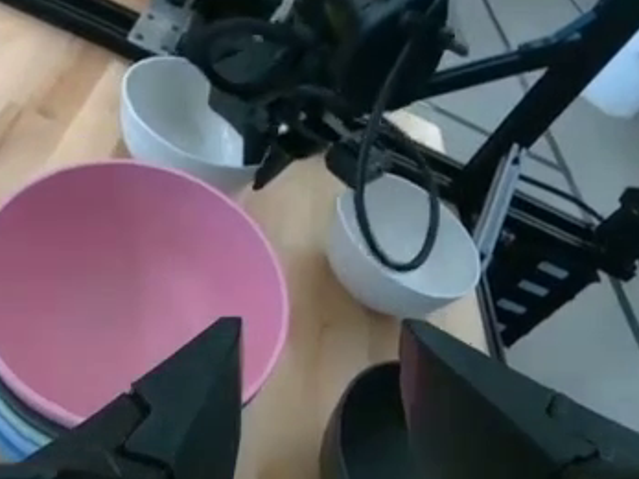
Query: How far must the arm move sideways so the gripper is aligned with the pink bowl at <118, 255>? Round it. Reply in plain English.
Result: The lateral offset of the pink bowl at <118, 255> from the gripper fingertips is 10 centimetres left.
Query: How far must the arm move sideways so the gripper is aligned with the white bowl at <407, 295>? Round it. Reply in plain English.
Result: The lateral offset of the white bowl at <407, 295> from the gripper fingertips is 10 centimetres right.
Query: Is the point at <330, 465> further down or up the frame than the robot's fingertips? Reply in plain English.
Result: In the frame, the point at <330, 465> appears further down.
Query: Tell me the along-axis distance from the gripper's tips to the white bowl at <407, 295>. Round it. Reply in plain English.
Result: The white bowl at <407, 295> lies ahead of the gripper tips, along the gripper axis, by 35 centimetres.
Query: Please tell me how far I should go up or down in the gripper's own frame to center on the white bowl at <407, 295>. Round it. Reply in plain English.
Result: In the gripper frame, the vertical correction needed to align with the white bowl at <407, 295> is 15 centimetres down.
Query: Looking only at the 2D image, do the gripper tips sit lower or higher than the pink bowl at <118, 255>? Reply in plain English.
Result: In the 2D image, the gripper tips appear lower than the pink bowl at <118, 255>.
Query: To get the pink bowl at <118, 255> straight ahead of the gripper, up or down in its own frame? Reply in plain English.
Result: To aim directly at the pink bowl at <118, 255>, the end effector must shift, in its own frame, down.
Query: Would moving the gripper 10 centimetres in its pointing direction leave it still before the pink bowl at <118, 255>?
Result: Yes
